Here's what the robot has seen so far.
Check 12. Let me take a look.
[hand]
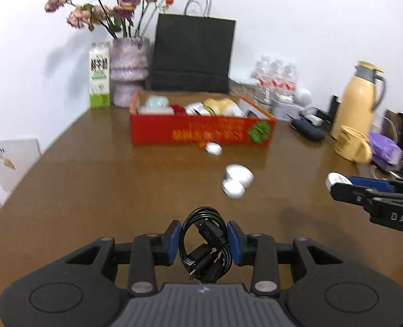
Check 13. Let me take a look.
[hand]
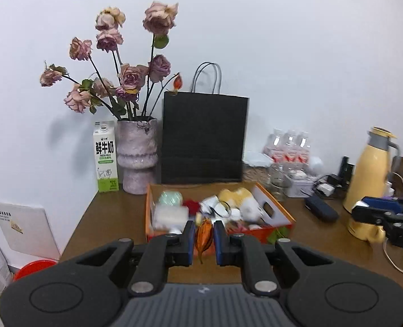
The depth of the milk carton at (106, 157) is 61.5 cm.
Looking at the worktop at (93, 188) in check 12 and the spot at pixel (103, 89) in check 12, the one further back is the spot at pixel (103, 89) in check 12.
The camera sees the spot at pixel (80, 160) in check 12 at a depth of 35.3 cm.
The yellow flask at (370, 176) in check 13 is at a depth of 51.6 cm.
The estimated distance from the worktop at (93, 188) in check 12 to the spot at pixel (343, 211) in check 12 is 41.9 cm.
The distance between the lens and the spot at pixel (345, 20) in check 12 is 62.6 cm.
